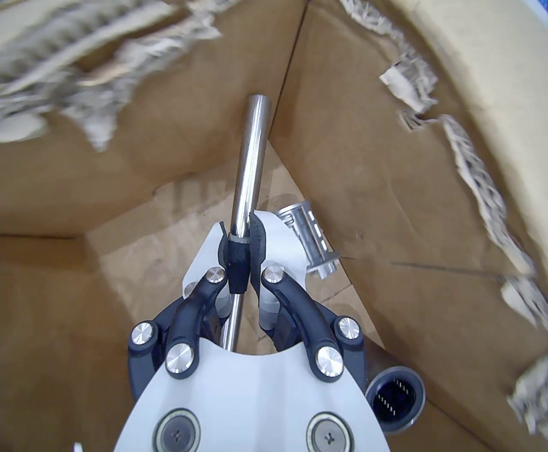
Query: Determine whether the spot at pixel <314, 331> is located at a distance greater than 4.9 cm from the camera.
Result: yes
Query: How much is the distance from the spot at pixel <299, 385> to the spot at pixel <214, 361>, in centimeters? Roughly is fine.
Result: about 3 cm
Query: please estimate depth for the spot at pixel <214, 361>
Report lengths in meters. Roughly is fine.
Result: about 0.08 m
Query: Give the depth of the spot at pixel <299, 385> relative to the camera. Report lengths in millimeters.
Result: about 74 mm
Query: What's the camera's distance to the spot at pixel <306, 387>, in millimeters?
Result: about 74 mm
